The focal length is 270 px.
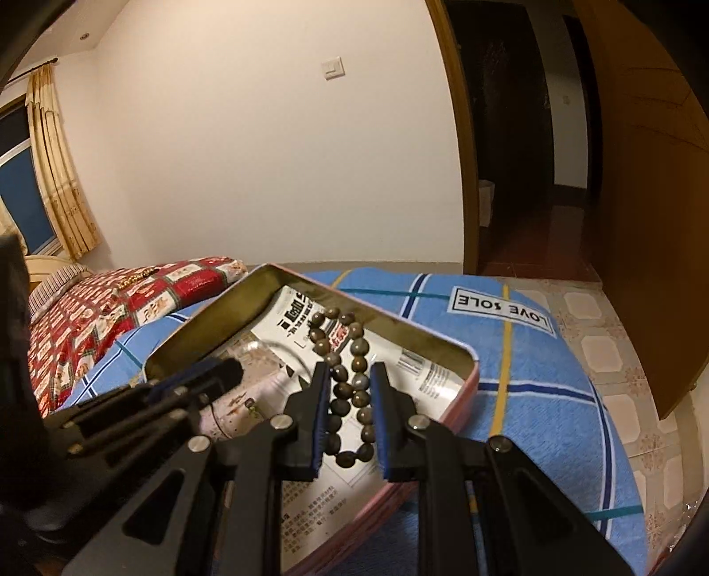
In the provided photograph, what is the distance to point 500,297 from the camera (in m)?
0.196

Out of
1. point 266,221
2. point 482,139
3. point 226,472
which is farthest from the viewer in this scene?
point 482,139

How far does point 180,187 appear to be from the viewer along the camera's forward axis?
1.354 m

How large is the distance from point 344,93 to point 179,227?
1.401 m

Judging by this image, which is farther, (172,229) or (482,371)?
(172,229)

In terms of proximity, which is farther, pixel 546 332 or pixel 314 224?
pixel 314 224

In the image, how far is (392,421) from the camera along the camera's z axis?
0.247ft

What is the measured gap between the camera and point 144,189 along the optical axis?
1.439 meters

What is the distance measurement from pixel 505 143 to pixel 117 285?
2781mm

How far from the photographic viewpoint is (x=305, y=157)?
107.7cm

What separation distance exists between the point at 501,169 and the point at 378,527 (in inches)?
106.84

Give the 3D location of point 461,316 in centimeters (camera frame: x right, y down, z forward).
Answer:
(8.4, 1.0, 18.5)

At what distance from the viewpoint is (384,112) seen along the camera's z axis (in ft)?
2.824

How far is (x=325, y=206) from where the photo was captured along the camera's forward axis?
1.210 metres

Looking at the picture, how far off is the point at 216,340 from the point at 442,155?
1042 mm

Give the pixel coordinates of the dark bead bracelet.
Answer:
(345,349)

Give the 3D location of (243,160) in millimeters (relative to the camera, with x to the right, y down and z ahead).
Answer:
(-513, -711, 1153)

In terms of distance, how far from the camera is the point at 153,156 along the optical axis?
124.3 cm
